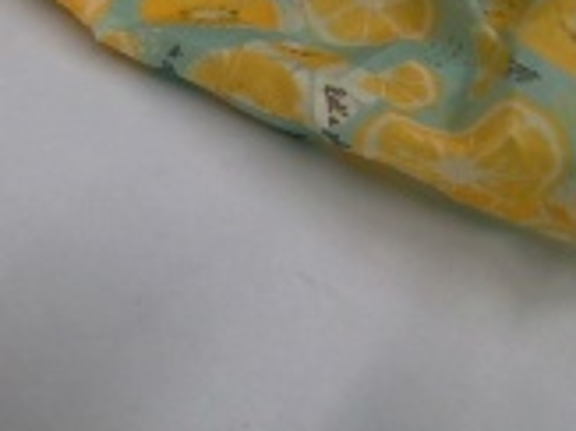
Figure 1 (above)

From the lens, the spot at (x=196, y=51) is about 23 centimetres away.
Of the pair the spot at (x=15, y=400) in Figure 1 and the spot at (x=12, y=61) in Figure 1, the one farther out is the spot at (x=12, y=61) in Figure 1.
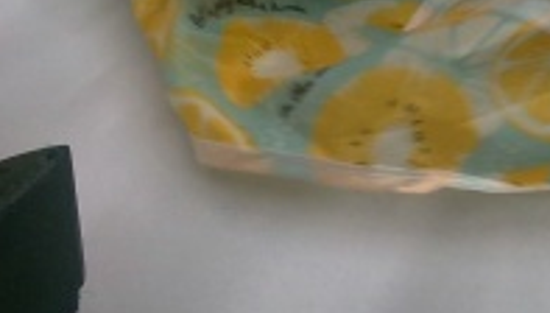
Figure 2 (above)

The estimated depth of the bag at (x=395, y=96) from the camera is 21 centimetres.
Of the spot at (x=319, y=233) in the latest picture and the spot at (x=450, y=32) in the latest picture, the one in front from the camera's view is the spot at (x=319, y=233) in the latest picture.
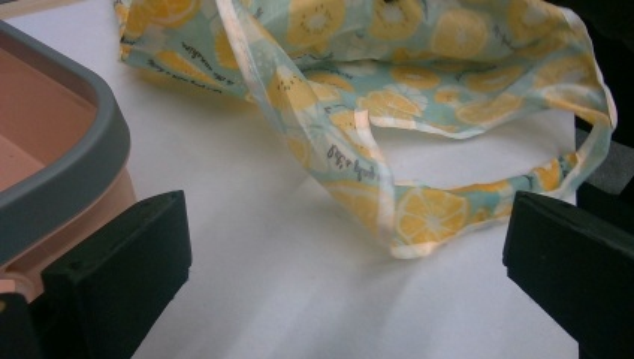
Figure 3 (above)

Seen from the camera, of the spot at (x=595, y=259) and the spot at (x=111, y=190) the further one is the spot at (x=111, y=190).
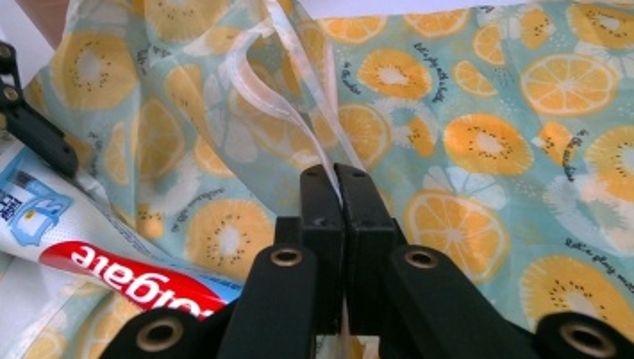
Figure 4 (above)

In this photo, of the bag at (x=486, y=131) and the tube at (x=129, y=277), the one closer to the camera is the tube.
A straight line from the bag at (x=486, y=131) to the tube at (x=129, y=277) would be 20 centimetres long.
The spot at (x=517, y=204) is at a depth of 20 centimetres.
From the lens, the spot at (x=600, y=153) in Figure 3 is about 24 centimetres away.
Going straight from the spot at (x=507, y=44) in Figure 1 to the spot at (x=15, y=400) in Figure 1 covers 16 centimetres.
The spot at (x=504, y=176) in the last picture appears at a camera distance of 21 centimetres.
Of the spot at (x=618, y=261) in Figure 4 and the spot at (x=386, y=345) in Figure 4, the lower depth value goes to the spot at (x=386, y=345) in Figure 4.
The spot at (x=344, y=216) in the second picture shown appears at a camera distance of 19 centimetres.
